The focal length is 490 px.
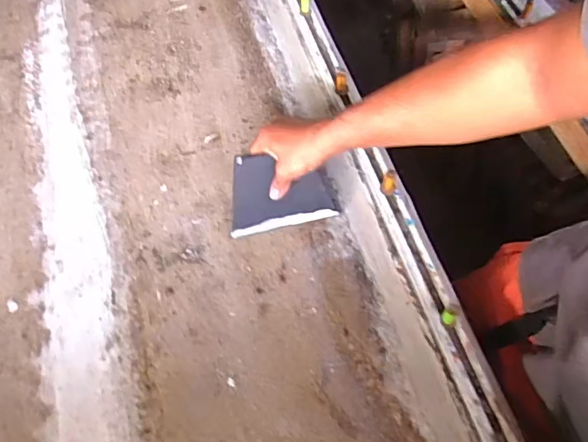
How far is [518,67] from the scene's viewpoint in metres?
0.414

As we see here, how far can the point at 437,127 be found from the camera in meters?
0.506

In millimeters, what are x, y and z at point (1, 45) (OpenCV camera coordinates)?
(-542, -325, 879)

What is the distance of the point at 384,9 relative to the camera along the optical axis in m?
1.817

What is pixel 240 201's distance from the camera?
25.81 inches

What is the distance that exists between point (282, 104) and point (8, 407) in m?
0.565

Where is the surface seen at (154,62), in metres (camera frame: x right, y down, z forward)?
(-0.245, -0.278, 0.843)

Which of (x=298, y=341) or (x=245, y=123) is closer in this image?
(x=298, y=341)

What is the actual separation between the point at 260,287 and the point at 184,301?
0.104 m

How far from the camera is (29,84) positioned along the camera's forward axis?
2.743ft

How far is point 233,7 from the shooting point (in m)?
0.889

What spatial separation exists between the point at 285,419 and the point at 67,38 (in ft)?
2.498

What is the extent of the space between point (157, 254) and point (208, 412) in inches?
8.77

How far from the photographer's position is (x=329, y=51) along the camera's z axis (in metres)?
0.790

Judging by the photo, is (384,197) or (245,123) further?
(245,123)

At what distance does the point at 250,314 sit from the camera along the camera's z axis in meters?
0.643

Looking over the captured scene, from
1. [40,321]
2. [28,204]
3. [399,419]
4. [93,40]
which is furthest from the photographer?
[93,40]

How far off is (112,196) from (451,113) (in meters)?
0.504

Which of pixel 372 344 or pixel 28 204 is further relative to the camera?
pixel 28 204

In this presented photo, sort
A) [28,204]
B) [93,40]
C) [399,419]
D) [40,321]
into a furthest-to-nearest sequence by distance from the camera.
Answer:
1. [93,40]
2. [28,204]
3. [40,321]
4. [399,419]

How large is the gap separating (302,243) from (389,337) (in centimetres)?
16.7

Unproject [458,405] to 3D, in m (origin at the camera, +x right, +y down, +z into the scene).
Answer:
(0.186, 0.208, 0.579)

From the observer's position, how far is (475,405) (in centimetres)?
55.1
